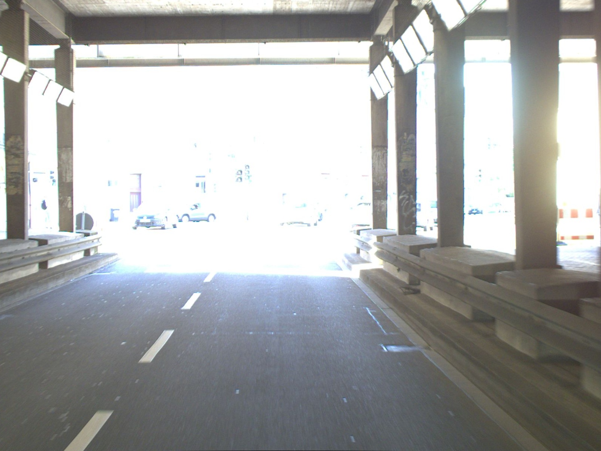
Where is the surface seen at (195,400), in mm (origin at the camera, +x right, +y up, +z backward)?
(-823, -1371, -10133)

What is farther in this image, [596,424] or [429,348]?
[429,348]

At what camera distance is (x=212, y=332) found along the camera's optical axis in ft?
50.4

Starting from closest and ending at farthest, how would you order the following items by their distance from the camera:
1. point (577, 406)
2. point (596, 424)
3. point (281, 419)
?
point (596, 424) < point (577, 406) < point (281, 419)

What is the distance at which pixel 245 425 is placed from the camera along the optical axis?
9029mm

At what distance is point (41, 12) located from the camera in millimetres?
27062

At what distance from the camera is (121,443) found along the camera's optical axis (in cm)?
829

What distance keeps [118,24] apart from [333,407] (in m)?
24.3

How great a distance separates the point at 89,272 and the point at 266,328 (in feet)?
40.7

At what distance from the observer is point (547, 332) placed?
10.4 m

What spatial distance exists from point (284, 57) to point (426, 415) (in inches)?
1171

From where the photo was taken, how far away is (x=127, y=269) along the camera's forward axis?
99.2 ft

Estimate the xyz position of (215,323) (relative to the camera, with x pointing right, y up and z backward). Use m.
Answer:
(-1.10, -1.25, -16.54)

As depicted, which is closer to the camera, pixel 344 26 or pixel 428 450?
pixel 428 450

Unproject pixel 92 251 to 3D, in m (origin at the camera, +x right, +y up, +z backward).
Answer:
(-4.99, -0.62, -30.88)

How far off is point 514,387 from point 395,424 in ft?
3.59

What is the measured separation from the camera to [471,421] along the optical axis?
9.36m

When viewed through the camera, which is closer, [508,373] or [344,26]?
[508,373]

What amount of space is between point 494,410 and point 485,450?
157 cm

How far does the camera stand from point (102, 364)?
12.6 metres

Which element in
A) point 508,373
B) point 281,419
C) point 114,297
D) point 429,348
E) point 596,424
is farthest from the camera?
point 114,297

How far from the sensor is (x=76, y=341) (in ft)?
49.0

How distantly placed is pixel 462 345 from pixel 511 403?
2.79m
